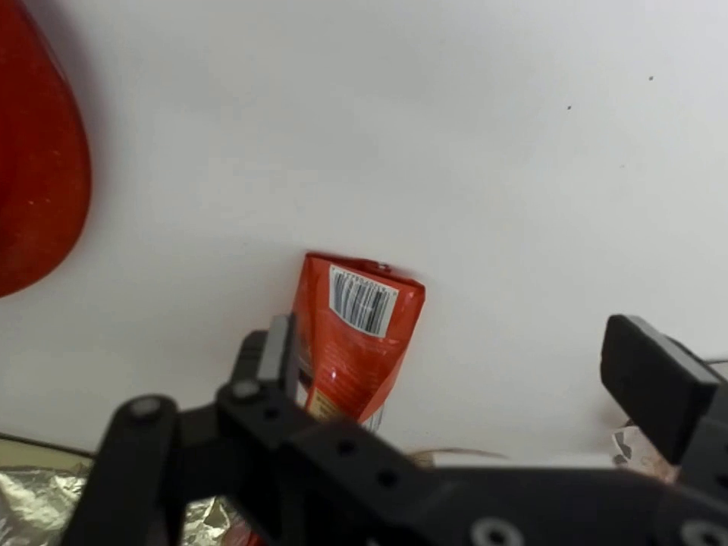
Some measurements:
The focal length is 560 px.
Give me the range from the camera to point (265,218). (Unit: centimetres) No need to be exact. Answer in JSON.
=> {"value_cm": 29}
Give me the range from the camera to the packet seen at (357,334). (Unit: centimetres) No need to be exact. Answer in JSON.
=> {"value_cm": 29}
Give me the range from the camera to point (317,264). (Unit: centimetres) No need to be exact. Answer in JSON.
=> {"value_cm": 30}
Give me the range from the camera to point (522,413). (Unit: centimetres) No need to be exact. Answer in JSON.
=> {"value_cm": 44}
Give me the range from the camera to point (54,166). (Unit: centimetres) No need to be exact. Answer in JSON.
=> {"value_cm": 25}
Give me the range from the camera to point (295,244). (Unit: centimetres) No need to be exact. Answer in JSON.
=> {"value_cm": 30}
Quick sanity check: point (131,48) more than 10 centimeters out from the camera? Answer in JSON.
=> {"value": true}
